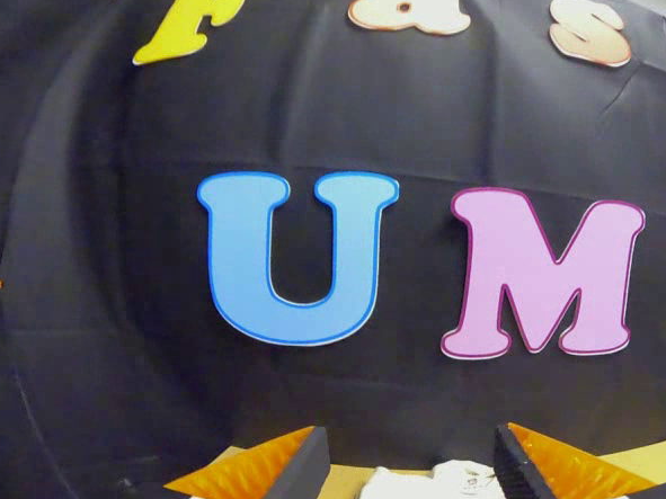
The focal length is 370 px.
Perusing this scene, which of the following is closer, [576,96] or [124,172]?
[576,96]

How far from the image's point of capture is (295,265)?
56.3 centimetres

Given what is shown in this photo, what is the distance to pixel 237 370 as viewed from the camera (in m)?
0.61

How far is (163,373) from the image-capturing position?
2.109ft

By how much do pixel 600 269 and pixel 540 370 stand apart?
0.22 meters

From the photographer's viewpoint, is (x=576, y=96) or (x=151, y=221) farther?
(x=151, y=221)

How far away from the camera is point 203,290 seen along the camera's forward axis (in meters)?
0.60

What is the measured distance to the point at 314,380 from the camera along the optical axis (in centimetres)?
57.7

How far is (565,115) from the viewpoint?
465 mm

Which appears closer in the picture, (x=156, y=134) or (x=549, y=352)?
(x=549, y=352)

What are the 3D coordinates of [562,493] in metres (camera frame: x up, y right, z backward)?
(-0.076, 0.057, -0.060)

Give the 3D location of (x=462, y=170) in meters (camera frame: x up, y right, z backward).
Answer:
(0.139, 0.192, -0.509)

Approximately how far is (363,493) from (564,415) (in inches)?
15.50

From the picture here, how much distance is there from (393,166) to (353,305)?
0.25m

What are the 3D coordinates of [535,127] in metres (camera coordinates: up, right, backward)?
(0.229, 0.311, -0.478)

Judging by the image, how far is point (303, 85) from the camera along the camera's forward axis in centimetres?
55.5

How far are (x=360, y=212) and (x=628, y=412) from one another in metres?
0.67

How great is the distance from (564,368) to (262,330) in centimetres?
51.2

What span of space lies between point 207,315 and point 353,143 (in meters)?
0.41

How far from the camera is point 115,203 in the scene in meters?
0.63

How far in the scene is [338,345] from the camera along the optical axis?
561 millimetres
